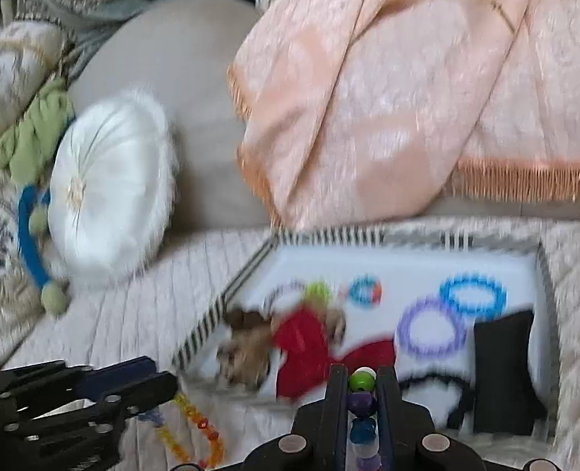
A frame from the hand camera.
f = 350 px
Point to the white striped-rim tray. If it isn't there, say "NOT_FOUND". Answer: (548, 304)
How far off is the black pouch from whoever took this picture? If it isn't there, say "NOT_FOUND". Answer: About 198 millimeters.
